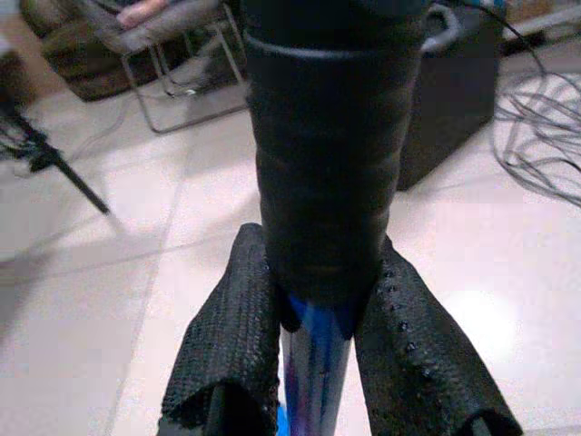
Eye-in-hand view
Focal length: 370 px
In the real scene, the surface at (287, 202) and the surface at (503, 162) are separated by 105 cm, point to point.
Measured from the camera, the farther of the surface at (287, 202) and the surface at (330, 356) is the surface at (330, 356).
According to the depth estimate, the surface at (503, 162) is 94 cm from the camera.
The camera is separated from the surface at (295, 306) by 8 cm.
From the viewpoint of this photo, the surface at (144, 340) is 88 cm away.
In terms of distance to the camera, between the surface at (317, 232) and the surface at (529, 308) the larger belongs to the surface at (529, 308).
